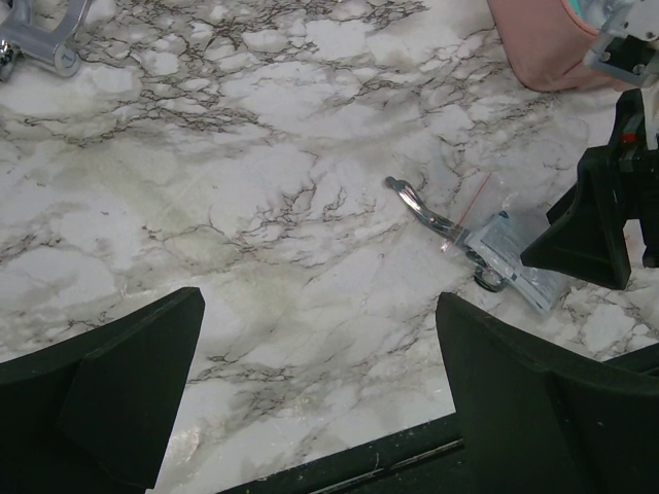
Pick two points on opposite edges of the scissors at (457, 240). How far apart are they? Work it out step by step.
Physical size ≈ 13.7 cm
Edge pixels: (402, 180), (502, 289)
Size in pixels = √((502 - 402)² + (289 - 180)²) = 148 px
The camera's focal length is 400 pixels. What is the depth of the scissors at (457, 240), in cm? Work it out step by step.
Depth = focal length × physical size / size in pixels = 400 × 13.7 / 148 = 37.0 cm
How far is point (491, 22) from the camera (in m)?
0.405
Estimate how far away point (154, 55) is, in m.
0.349
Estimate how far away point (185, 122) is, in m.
0.346
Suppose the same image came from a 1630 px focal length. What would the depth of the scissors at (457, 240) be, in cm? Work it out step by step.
Depth = focal length × physical size / size in pixels = 1630 × 13.7 / 148 = 150.9 cm
